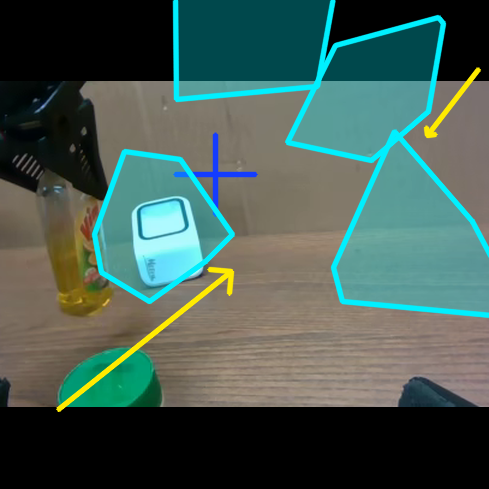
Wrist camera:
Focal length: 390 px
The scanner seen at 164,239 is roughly 9.0 centimetres across.
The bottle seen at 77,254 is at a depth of 34.4 centimetres.
